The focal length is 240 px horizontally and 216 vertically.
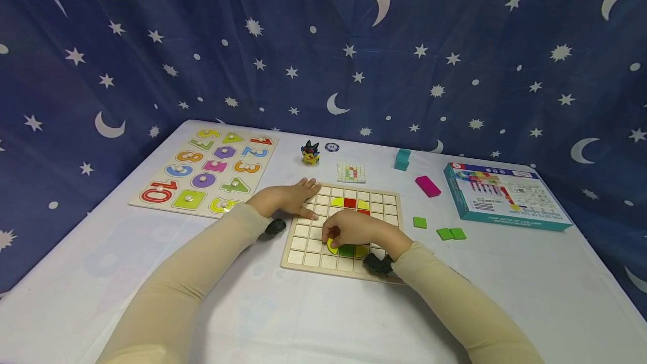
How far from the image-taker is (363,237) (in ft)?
1.204

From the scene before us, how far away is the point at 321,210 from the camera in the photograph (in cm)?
50.1

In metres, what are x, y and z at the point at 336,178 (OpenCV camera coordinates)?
(0.032, -0.010, 0.575)

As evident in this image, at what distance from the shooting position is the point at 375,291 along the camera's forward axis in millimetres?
397

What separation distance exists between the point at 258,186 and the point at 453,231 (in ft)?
1.388

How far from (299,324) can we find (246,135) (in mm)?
507

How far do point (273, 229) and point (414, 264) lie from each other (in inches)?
9.17

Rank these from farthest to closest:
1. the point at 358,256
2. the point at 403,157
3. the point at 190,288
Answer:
1. the point at 403,157
2. the point at 358,256
3. the point at 190,288

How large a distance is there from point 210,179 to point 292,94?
294mm

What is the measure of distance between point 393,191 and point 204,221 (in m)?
0.406

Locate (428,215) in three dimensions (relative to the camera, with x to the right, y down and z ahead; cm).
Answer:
(22.7, 7.9, 52.1)

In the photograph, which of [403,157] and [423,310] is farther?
[403,157]

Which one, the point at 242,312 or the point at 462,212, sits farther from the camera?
the point at 462,212

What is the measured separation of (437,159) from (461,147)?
0.327ft

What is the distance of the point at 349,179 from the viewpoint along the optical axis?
580mm

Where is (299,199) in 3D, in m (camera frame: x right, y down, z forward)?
(-0.045, 0.035, 0.450)

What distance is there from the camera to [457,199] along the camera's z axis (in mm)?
550

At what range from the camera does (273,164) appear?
0.586 metres

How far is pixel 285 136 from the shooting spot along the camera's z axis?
671 mm

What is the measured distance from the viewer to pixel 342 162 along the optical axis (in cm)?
62.0

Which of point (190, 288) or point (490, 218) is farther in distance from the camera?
point (490, 218)

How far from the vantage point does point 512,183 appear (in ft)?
1.895

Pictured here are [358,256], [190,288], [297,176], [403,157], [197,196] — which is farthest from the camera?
[403,157]
